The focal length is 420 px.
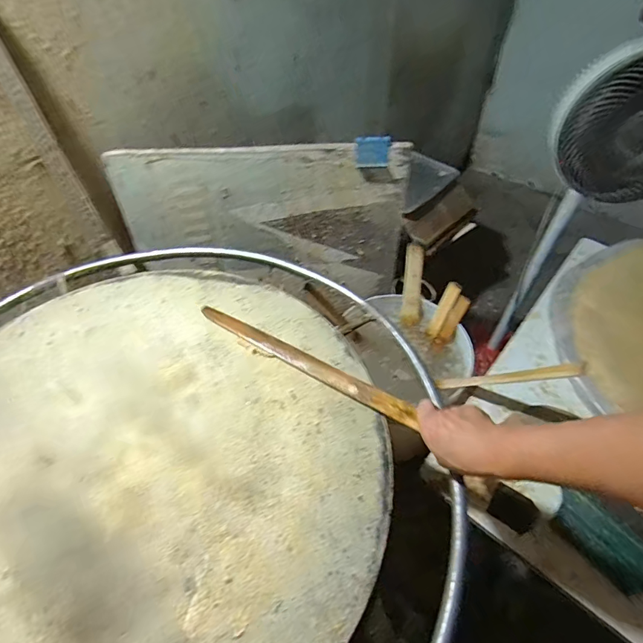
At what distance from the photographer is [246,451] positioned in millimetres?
533

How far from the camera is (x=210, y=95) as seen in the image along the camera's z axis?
3.234ft

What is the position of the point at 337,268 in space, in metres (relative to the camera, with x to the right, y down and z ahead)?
(0.040, -0.131, 1.042)

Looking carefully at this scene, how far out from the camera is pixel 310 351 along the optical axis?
634 millimetres

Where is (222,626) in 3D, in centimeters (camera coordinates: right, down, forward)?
(-10.0, 30.7, 42.3)

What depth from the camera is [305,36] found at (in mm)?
1124

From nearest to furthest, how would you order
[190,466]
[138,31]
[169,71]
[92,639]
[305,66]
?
[92,639] → [190,466] → [138,31] → [169,71] → [305,66]

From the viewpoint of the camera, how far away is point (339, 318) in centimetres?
88.1

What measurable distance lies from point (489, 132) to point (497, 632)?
7.842 ft

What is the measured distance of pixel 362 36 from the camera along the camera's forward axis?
1263mm

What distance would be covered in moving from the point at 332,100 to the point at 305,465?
1.164 metres

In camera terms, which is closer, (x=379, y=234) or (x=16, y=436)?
(x=16, y=436)

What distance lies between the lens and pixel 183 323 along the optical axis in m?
0.662

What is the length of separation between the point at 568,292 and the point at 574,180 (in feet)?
0.802

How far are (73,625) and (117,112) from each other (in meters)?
0.845

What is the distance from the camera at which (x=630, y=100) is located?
80.8 centimetres

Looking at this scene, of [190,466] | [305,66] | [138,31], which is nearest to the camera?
[190,466]

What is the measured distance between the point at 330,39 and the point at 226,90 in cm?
39.4

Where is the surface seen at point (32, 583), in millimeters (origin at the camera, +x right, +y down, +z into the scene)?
(-304, 275, 440)

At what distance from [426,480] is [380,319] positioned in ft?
0.916

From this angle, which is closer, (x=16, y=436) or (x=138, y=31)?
(x=16, y=436)

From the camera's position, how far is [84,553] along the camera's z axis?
1.495 feet

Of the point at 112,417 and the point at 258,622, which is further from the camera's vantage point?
the point at 112,417
